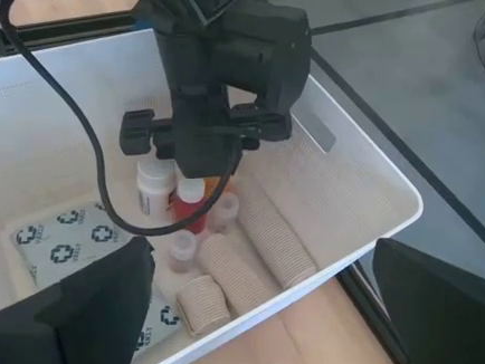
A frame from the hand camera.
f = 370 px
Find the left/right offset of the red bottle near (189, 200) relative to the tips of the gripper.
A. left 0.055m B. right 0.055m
A.
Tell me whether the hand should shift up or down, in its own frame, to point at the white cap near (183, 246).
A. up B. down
B.
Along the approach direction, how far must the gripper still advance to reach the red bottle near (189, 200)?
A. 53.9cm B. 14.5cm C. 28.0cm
C.
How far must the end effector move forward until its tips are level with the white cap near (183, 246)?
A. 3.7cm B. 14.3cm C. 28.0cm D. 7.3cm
C.
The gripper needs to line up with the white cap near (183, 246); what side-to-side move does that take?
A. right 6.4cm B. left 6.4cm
B.
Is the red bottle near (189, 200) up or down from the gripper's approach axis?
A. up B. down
B.
